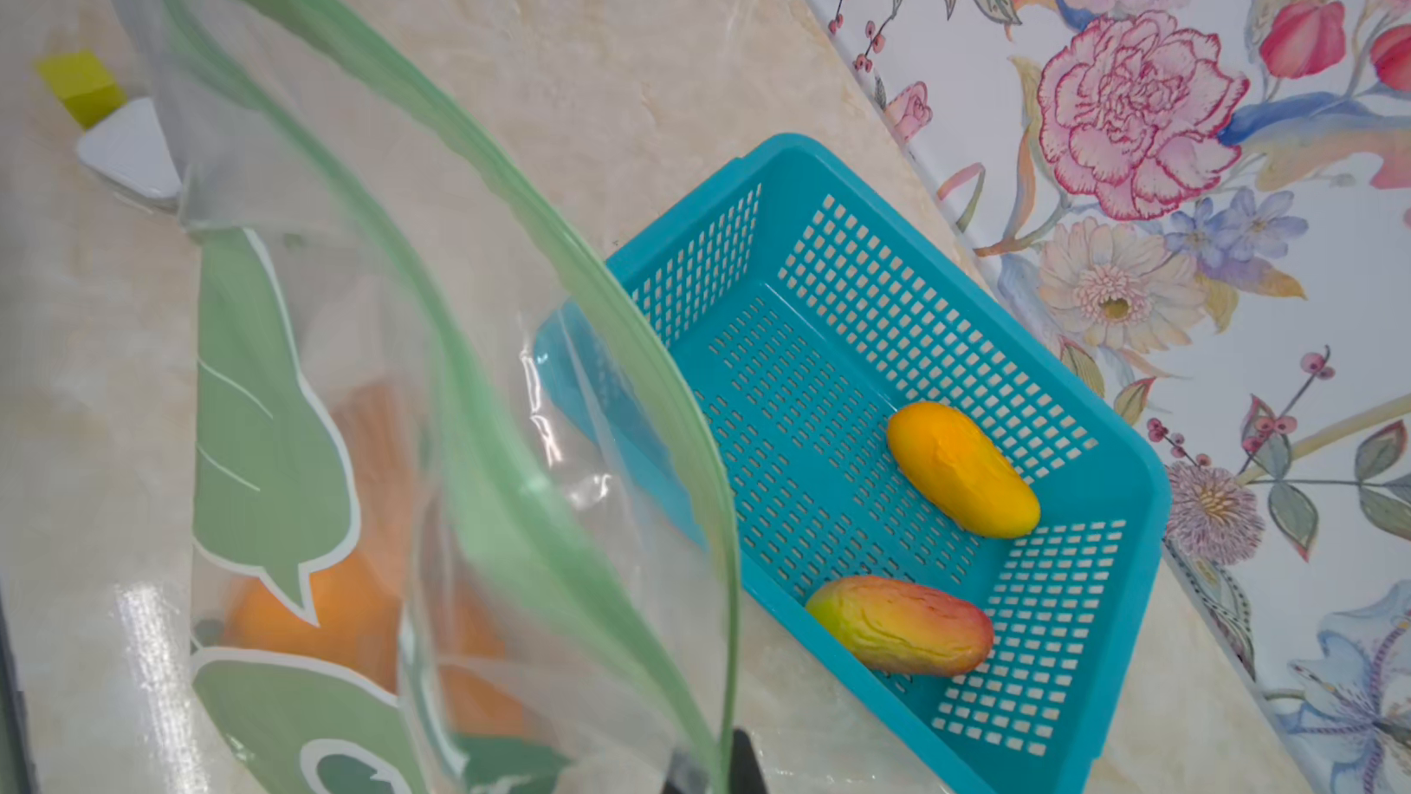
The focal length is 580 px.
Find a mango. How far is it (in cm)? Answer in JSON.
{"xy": [954, 464], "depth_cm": 40.8}
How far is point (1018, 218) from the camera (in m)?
0.553
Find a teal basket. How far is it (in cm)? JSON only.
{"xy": [816, 319], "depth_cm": 47.0}
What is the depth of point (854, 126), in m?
0.586
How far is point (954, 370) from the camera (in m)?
0.432
